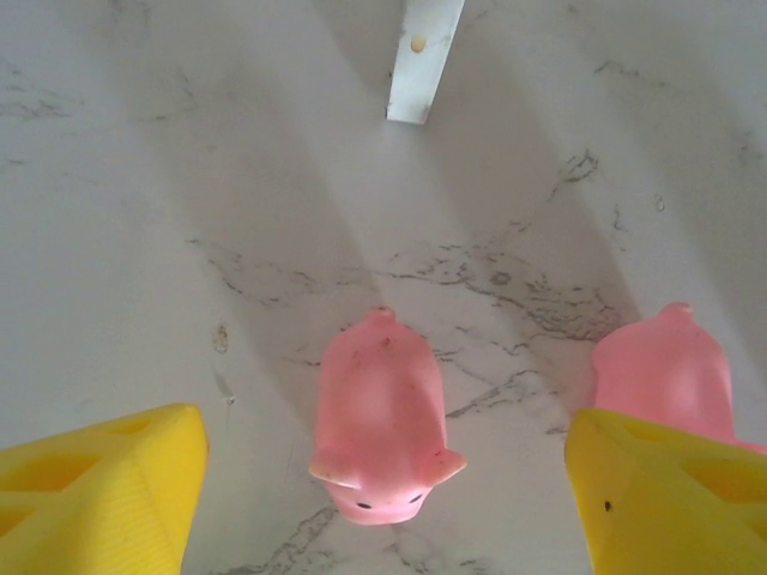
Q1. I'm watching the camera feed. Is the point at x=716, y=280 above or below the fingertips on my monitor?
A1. Above

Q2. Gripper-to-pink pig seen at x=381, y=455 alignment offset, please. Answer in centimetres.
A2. Left: 0.1cm and down: 0.6cm

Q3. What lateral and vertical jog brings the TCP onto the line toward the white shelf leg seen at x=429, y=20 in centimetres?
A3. Right: 0.8cm and up: 7.3cm

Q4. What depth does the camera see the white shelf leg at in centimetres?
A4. 9.8cm

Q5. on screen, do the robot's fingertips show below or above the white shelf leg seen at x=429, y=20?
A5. Below

